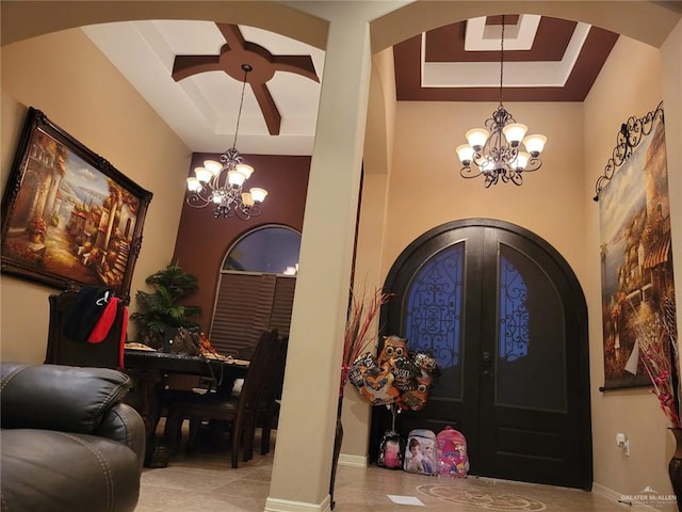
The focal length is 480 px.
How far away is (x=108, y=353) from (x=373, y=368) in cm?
217

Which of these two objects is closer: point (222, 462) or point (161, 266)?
point (222, 462)

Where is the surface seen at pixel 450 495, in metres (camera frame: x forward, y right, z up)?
(3.49, 0.79, -1.73)

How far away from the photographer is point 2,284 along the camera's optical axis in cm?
435

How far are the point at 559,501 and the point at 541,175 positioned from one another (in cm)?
319

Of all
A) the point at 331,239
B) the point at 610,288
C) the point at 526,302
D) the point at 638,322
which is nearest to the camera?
the point at 331,239

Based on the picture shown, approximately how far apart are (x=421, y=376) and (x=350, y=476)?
113cm

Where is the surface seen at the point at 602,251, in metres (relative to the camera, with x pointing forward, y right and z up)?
(4.37, 2.36, 0.04)

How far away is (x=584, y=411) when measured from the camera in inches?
177

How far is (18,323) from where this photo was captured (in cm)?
455

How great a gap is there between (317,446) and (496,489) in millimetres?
2488

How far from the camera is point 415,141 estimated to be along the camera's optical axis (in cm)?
558

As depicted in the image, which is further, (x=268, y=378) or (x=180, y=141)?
(x=180, y=141)

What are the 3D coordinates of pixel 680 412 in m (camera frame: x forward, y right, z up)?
(2.80, 1.97, -0.90)

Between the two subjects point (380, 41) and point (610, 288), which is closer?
point (380, 41)

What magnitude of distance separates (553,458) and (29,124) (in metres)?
5.71

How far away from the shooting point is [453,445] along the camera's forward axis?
440cm

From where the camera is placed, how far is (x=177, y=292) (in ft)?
21.7

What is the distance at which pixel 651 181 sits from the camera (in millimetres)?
3443

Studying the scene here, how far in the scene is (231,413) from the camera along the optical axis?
3506 millimetres

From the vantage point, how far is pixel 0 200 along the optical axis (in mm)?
4289

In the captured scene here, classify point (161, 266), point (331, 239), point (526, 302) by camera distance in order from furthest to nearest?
point (161, 266) > point (526, 302) > point (331, 239)

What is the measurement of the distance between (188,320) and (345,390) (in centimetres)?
297
